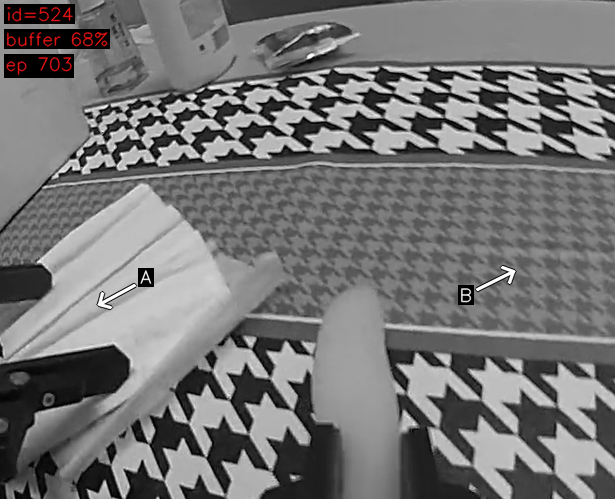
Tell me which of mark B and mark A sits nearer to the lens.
It's mark B.
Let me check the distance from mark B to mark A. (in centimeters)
I get 17.9cm.
